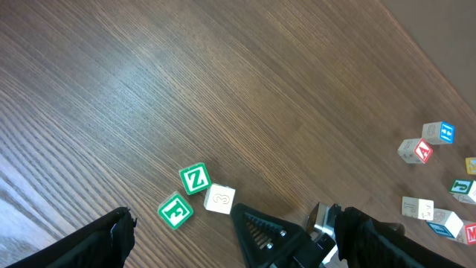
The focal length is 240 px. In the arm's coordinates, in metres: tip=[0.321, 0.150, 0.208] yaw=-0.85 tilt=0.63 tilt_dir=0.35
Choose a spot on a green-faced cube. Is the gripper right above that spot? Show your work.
Green-faced cube: pixel (194, 174)
Going straight down, the gripper lands at: (194, 184)
Offset right in the image ≈ -0.001 m
Offset up in the image ≈ 0.011 m
Image right, in the arm's axes = (cos(yaw), sin(yaw)) = (cos(-0.85), sin(-0.85)) = (0.660, -0.751)
Image up, in the arm's axes = (-sin(yaw), cos(yaw)) = (0.751, 0.660)
Move = offset right × image right + offset up × image up = -0.001 × (0.660, -0.751) + 0.011 × (0.751, 0.660) = (0.008, 0.008) m
New position = tip + move = (0.321, 0.150) + (0.008, 0.008) = (0.329, 0.158) m
Length of the move = √(0.008² + 0.008²) = 0.011 m
Lined up (within 0.02 m)? 0.011 < 0.02, so yes
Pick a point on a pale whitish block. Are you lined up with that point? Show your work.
Pale whitish block: pixel (220, 193)
Going straight down, the gripper lands at: (194, 184)
Offset right in the image ≈ 0.030 m
Offset up in the image ≈ -0.011 m
Image right, in the arm's axes = (cos(yaw), sin(yaw)) = (cos(-0.85), sin(-0.85)) = (0.660, -0.751)
Image up, in the arm's axes = (-sin(yaw), cos(yaw)) = (0.751, 0.660)
Move = offset right × image right + offset up × image up = 0.030 × (0.660, -0.751) + (-0.011) × (0.751, 0.660) = (0.012, -0.030) m
New position = tip + move = (0.321, 0.150) + (0.012, -0.030) = (0.333, 0.120) m
Length of the move = √(0.012² + (-0.030)²) = 0.032 m
Lined up (within 0.02 m)? 0.032 ≥ 0.02, so no
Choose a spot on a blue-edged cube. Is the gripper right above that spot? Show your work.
Blue-edged cube: pixel (439, 130)
Going straight down, the gripper lands at: (194, 184)
Offset right in the image ≈ 0.389 m
Offset up in the image ≈ 0.081 m
Image right, in the arm's axes = (cos(yaw), sin(yaw)) = (cos(-0.85), sin(-0.85)) = (0.660, -0.751)
Image up, in the arm's axes = (-sin(yaw), cos(yaw)) = (0.751, 0.660)
Move = offset right × image right + offset up × image up = 0.389 × (0.660, -0.751) + 0.081 × (0.751, 0.660) = (0.318, -0.239) m
New position = tip + move = (0.321, 0.150) + (0.318, -0.239) = (0.639, -0.089) m
Length of the move = √(0.318² + (-0.239)²) = 0.398 m
Lined up (within 0.02 m)? 0.398 ≥ 0.02, so no
